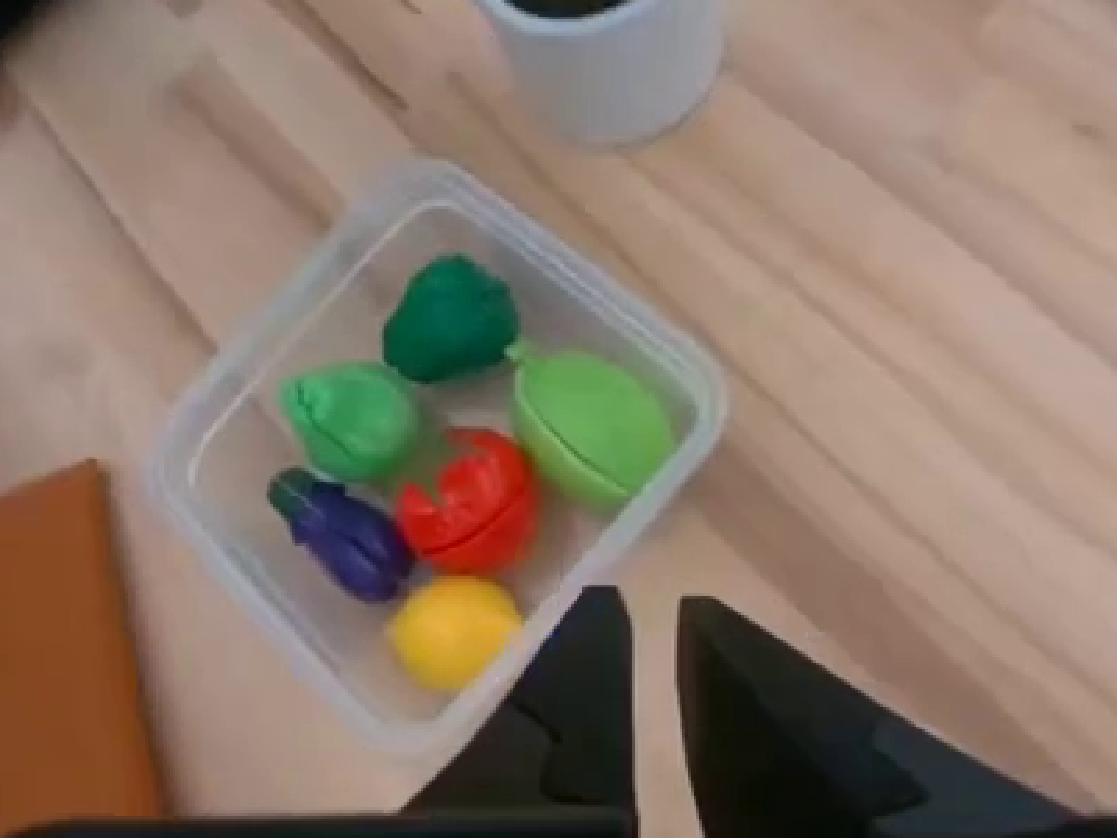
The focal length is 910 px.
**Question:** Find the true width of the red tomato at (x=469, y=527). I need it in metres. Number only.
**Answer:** 0.048

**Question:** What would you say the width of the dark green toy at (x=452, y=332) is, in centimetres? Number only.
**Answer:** 4.7

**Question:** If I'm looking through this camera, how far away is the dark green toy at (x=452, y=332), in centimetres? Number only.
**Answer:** 34.8

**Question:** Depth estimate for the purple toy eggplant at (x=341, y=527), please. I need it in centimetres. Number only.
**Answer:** 34.5

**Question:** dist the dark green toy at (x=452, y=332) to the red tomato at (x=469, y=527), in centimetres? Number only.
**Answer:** 8.1

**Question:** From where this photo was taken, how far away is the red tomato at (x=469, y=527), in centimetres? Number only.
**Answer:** 31.4

